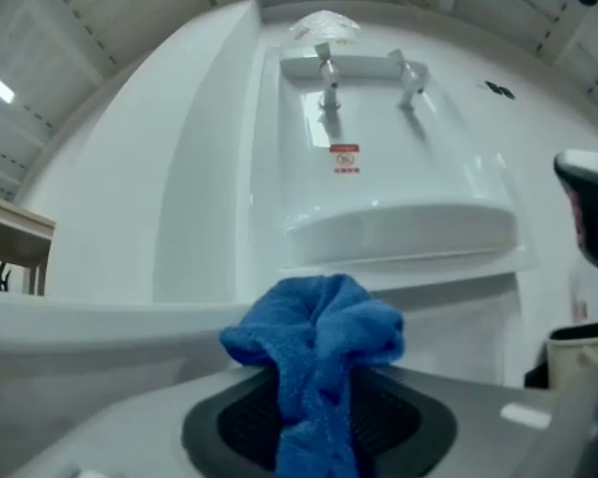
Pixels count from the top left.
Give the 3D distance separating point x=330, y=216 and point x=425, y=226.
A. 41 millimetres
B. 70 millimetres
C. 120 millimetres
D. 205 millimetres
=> B.
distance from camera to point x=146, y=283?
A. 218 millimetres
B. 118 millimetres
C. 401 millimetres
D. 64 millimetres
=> A.
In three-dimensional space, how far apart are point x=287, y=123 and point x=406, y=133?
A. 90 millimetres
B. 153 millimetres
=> B.
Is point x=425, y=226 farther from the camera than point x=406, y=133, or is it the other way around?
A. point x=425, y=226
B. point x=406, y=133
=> B.
